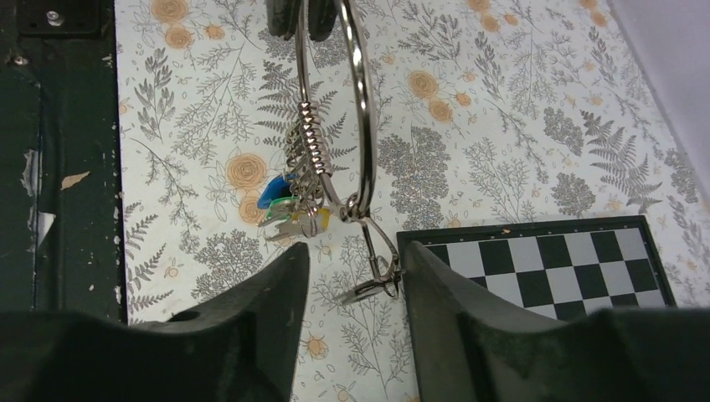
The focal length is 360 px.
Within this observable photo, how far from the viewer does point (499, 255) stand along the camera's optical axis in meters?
0.374

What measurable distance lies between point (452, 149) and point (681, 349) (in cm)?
41.2

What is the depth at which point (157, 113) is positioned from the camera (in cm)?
36.5

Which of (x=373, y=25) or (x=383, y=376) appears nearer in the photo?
(x=383, y=376)

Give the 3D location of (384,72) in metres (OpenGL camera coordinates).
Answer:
(0.032, 0.162, -0.440)

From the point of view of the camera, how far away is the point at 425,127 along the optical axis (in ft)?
1.406

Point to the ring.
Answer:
[362,126]

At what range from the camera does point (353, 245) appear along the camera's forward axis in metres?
0.366

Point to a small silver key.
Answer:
(373,284)

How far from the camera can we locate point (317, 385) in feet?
1.050

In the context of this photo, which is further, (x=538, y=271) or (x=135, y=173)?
(x=538, y=271)

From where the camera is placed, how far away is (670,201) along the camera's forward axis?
0.476 m

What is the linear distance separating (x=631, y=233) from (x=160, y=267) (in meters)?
0.508

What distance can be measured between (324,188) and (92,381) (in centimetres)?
12.1

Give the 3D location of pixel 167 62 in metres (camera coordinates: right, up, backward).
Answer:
(-0.204, 0.153, -0.384)

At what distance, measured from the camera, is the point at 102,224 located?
32.2cm

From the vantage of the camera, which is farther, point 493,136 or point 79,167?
point 493,136

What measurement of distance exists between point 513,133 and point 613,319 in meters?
0.466

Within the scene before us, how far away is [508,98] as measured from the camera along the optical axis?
47.0cm
